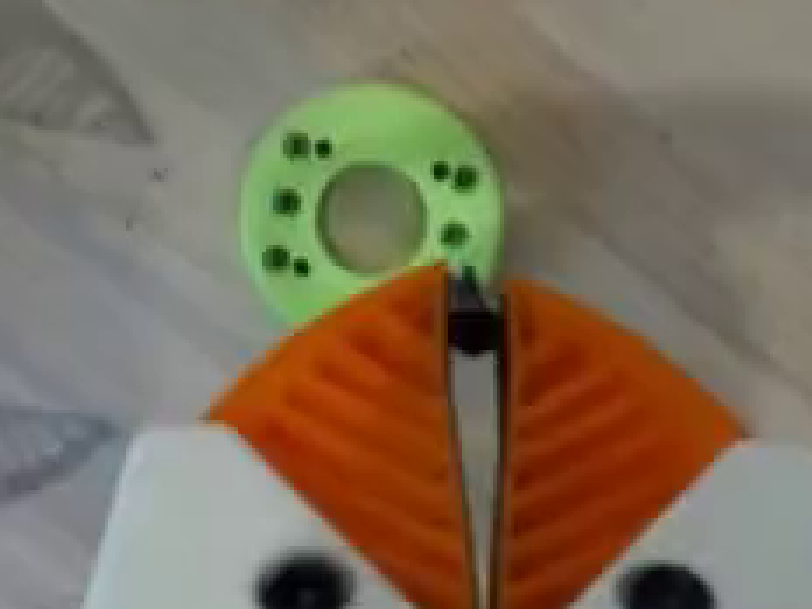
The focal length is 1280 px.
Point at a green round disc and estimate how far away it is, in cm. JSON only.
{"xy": [351, 127], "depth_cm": 42.4}
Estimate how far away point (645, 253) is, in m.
0.45
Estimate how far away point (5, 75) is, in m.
0.44
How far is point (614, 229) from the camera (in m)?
0.45
